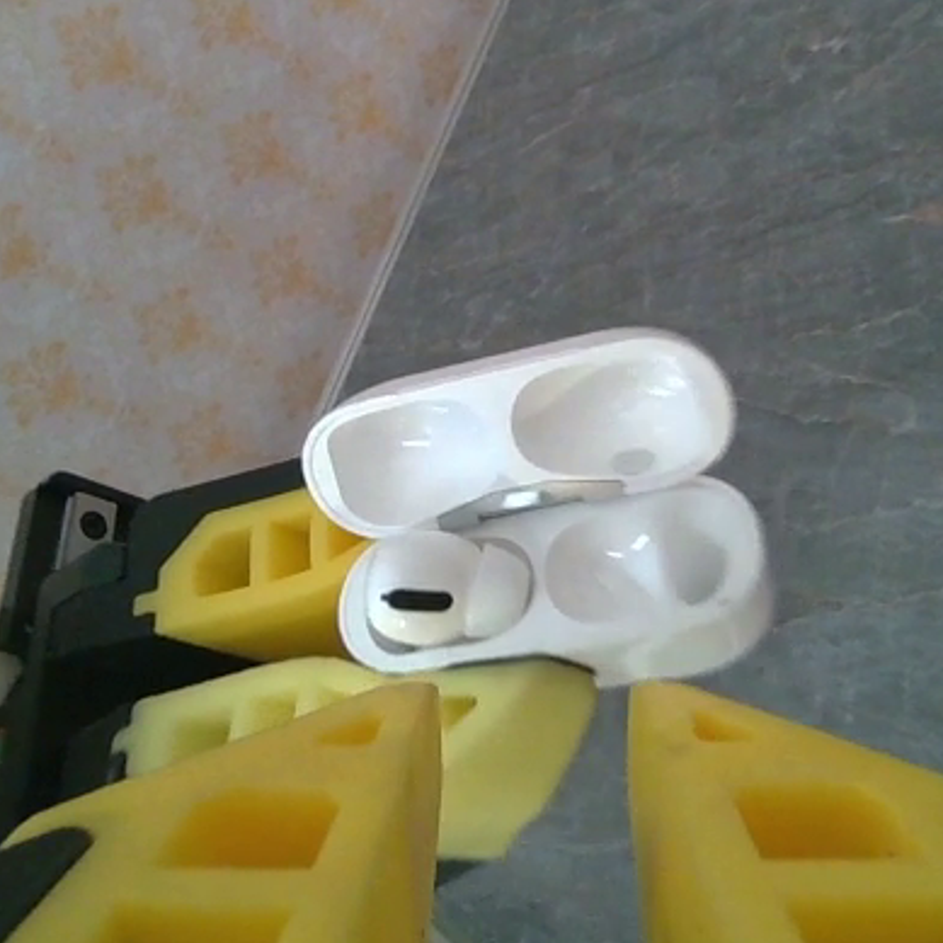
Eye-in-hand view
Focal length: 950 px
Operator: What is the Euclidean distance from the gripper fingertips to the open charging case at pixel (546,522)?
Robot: Approximately 41 millimeters.
